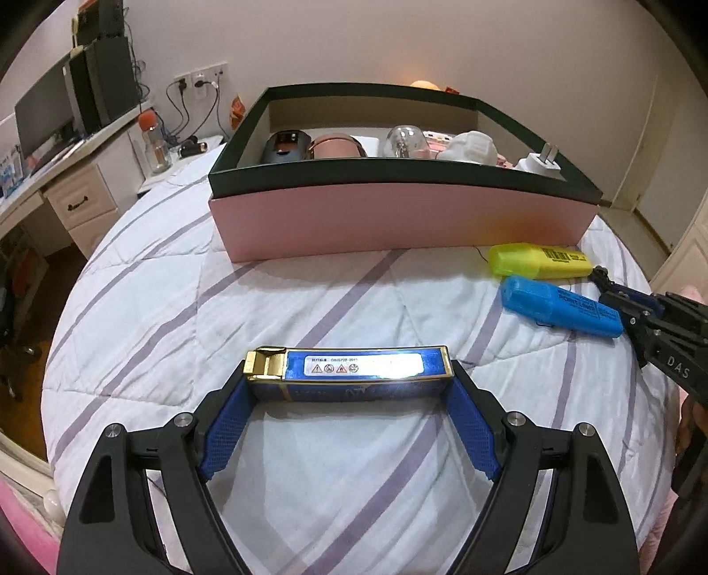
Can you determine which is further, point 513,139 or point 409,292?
point 513,139

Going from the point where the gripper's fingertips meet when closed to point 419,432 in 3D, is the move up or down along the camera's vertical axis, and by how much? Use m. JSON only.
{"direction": "down", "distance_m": 0.022}

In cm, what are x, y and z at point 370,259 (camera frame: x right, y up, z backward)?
(1.3, 1.8, -15.5)

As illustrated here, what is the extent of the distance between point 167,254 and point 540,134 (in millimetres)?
2000

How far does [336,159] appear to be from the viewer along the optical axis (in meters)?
0.115

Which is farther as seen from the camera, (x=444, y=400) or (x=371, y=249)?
(x=371, y=249)

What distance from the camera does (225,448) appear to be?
0.070 metres

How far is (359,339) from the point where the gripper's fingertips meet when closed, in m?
0.016

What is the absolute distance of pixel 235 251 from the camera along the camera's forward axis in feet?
0.479

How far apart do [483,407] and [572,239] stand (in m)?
0.195

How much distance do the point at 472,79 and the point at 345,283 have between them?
1.477 meters

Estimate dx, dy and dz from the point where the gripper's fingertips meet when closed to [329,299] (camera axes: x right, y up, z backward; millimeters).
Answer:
(-8, 31, -6)

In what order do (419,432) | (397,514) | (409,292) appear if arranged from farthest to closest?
(409,292) > (419,432) > (397,514)

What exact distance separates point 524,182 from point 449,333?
104 mm

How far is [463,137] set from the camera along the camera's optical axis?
160 millimetres

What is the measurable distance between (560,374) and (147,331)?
22.6cm

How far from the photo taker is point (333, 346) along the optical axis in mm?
121

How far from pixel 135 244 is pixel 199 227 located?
5.9cm

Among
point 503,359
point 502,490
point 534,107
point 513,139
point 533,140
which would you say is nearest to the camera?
point 502,490

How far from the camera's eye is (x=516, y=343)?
0.122m

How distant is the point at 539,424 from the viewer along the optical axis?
9.4 cm

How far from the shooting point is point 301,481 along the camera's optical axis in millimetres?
83

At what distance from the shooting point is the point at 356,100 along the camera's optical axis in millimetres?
269

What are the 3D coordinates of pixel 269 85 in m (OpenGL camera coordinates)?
(-0.330, 0.872, -0.881)

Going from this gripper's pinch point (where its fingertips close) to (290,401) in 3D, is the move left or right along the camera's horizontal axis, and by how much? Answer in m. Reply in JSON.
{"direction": "left", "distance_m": 0.023}

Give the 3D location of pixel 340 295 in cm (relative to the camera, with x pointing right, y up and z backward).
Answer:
(-0.3, -0.2, -13.8)

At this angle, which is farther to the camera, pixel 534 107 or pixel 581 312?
pixel 534 107
